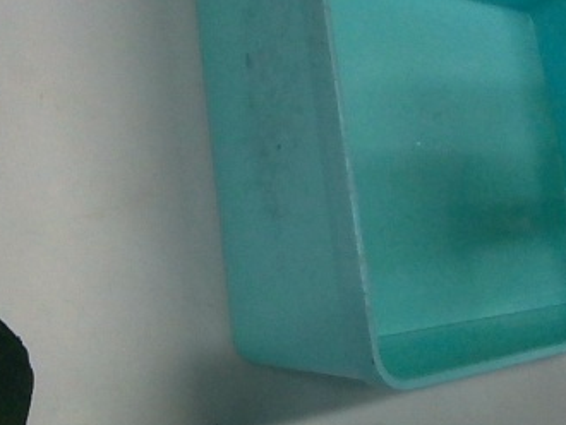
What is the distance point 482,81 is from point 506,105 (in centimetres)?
2.7

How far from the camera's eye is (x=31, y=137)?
0.881 feet

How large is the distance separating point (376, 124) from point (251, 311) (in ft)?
0.491

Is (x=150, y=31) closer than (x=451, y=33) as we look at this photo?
Yes

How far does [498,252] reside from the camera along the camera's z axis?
1.422 feet

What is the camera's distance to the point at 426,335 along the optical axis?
0.361 metres

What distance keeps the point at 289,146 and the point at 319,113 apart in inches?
0.91

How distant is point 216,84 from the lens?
0.307 meters

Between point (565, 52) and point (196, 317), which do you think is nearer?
point (196, 317)

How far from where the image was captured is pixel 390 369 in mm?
246

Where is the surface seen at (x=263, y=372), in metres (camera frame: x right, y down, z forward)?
(-0.009, 0.071, 0.308)

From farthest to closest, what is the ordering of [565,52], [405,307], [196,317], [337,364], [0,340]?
1. [565,52]
2. [405,307]
3. [196,317]
4. [337,364]
5. [0,340]

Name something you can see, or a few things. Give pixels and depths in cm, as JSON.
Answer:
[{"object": "blue box", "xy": [472, 107], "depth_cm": 44.9}]

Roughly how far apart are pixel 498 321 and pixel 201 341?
18.0 centimetres

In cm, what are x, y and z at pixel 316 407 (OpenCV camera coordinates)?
(1.5, 9.0, 32.1)

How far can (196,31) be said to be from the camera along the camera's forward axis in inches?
12.80

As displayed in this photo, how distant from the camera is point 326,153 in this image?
23.9cm

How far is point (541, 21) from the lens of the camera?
1.654 ft
